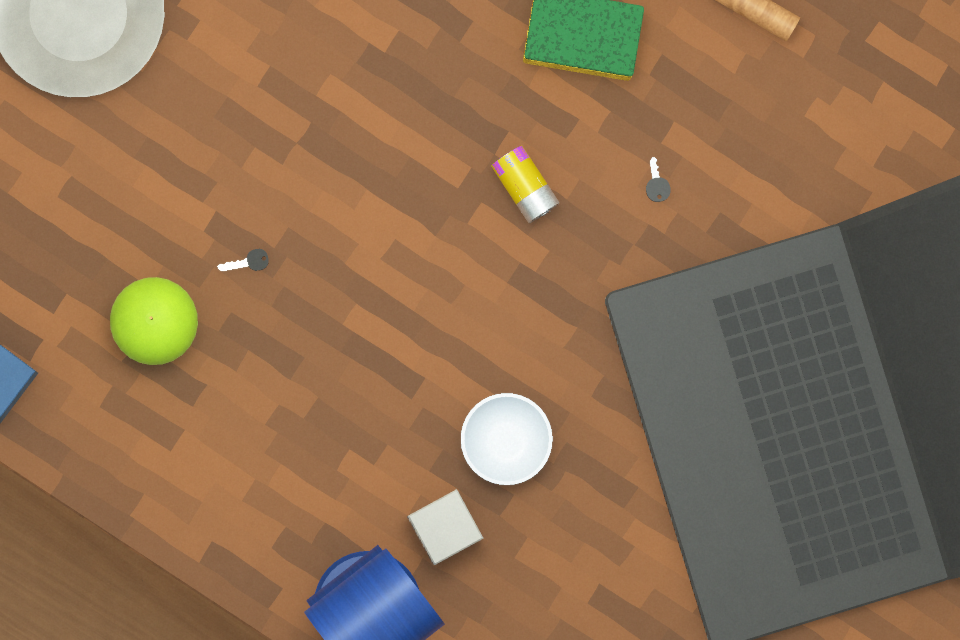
Estimate how far from the lens the sponge at x=584, y=36 is.
The camera is 3.19 m from the sponge at x=584, y=36.
What's the as-the-crow-flies distance from the spot at pixel x=692, y=225 to the key at x=657, y=184?
It's about 0.05 m.
What's the camera's distance to the key at x=657, y=184?
3.22 m or so.
what depth is the battery at x=525, y=184 at
Its depth is about 3.18 m.
Calculate the distance from the battery at x=525, y=184 to the laptop at x=807, y=414.
I get 0.32 m.
